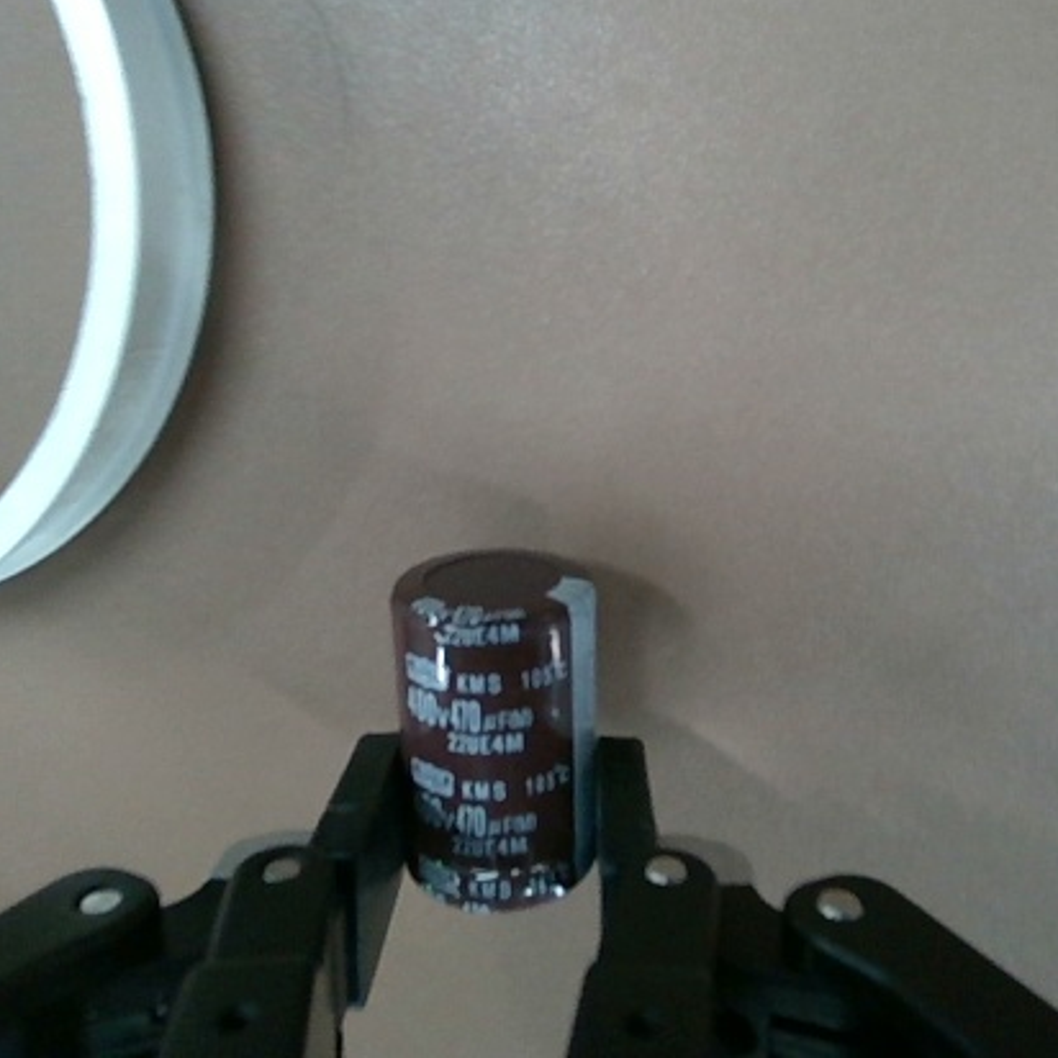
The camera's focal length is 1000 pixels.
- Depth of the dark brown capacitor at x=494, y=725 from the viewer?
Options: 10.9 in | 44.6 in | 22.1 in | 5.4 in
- 5.4 in
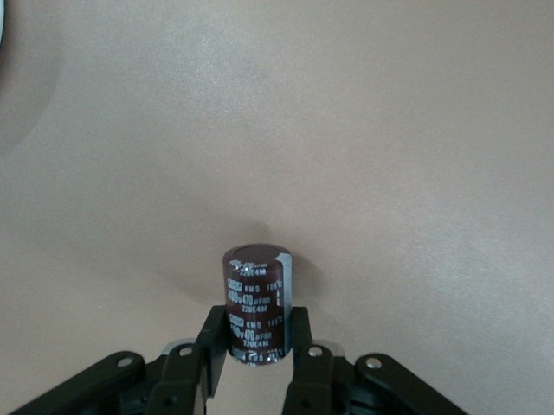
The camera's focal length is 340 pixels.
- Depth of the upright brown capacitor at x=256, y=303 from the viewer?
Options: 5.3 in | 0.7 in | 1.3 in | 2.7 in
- 5.3 in
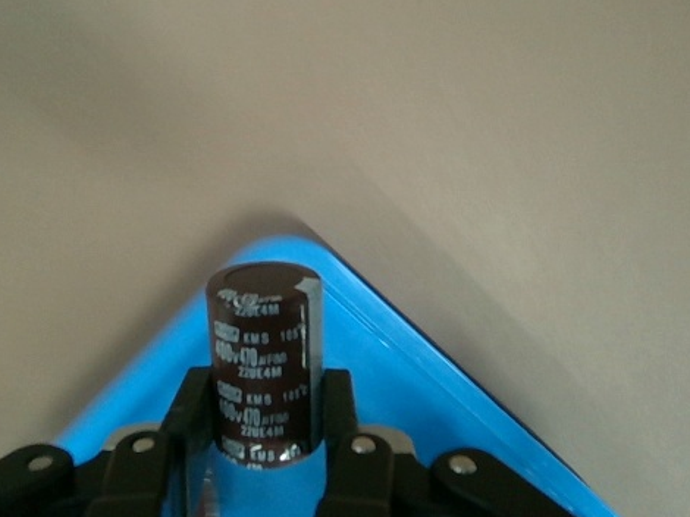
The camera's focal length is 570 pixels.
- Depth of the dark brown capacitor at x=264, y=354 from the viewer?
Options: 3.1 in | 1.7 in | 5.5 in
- 5.5 in
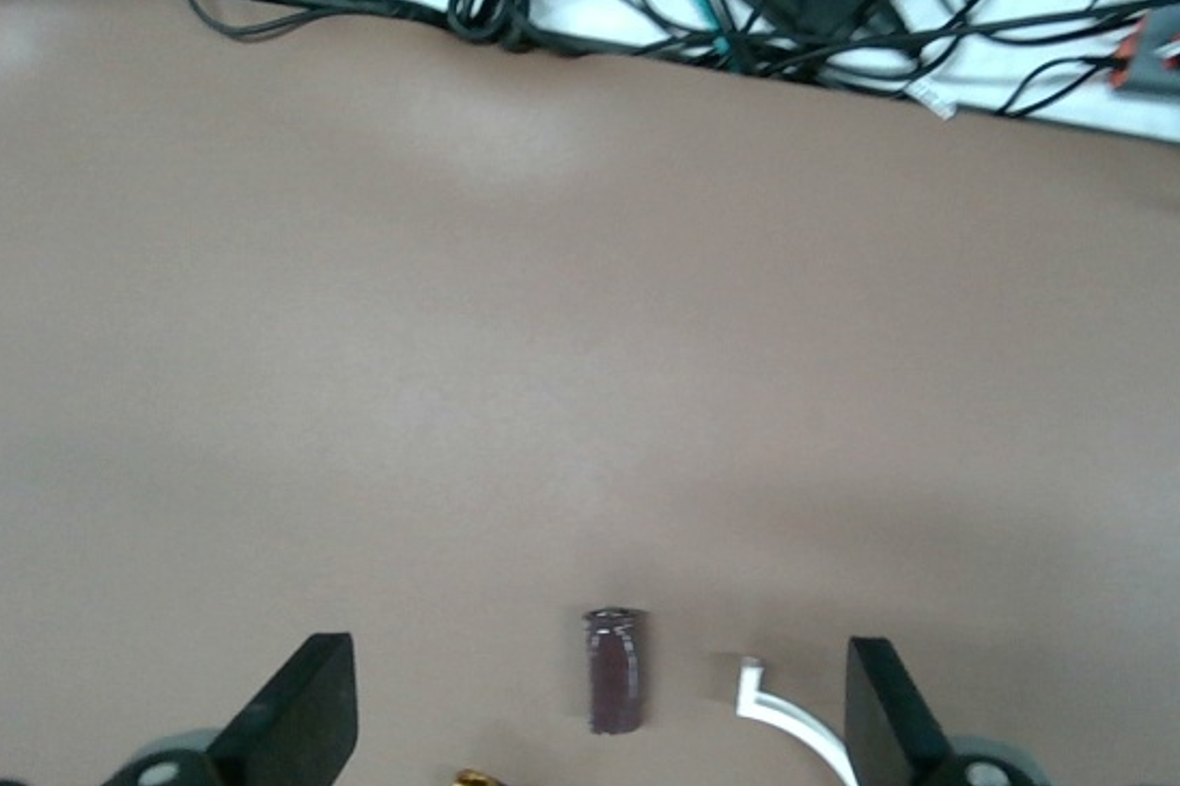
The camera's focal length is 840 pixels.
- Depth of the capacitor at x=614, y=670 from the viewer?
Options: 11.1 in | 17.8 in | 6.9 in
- 17.8 in
